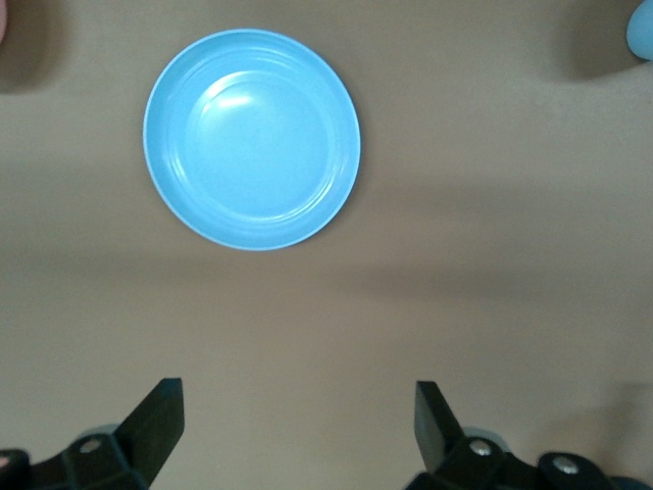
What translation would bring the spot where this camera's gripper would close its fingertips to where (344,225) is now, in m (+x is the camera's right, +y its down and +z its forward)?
(0.027, -0.082, 0.247)

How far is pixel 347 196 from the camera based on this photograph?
1.251 feet

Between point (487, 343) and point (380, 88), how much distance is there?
1.003ft

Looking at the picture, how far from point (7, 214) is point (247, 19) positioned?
314 millimetres

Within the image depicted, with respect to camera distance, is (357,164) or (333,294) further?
(333,294)

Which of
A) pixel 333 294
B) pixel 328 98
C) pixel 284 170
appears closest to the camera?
pixel 328 98

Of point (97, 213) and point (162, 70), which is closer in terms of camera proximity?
point (162, 70)

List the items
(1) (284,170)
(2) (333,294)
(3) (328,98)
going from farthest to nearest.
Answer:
(2) (333,294)
(1) (284,170)
(3) (328,98)

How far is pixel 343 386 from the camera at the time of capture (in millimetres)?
470

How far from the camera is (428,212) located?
1.338ft

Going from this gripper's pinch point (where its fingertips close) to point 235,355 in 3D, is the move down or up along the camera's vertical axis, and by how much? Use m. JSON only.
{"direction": "down", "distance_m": 0.066}

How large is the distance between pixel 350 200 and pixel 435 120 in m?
0.112

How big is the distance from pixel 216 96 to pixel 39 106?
172mm

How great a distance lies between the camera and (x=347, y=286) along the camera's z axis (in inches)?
16.97

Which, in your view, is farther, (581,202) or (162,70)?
(581,202)

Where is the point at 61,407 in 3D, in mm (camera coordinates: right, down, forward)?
(-325, 196, 475)

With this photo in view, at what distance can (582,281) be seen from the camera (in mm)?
433

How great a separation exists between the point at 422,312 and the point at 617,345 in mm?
238

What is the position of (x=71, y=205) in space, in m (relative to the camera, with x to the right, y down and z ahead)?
(-0.264, -0.042, 0.401)

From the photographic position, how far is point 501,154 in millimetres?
391

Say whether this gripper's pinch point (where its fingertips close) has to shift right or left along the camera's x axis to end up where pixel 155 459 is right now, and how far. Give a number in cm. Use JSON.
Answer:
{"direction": "left", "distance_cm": 4.5}

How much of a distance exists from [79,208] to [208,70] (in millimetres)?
196

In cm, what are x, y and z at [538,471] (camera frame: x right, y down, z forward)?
(5.3, 5.7, 9.9)

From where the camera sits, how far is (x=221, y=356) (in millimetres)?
456

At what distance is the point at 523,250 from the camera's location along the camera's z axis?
0.421 metres

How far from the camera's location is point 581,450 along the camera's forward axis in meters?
0.504

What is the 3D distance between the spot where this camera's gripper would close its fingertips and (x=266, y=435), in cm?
37.7
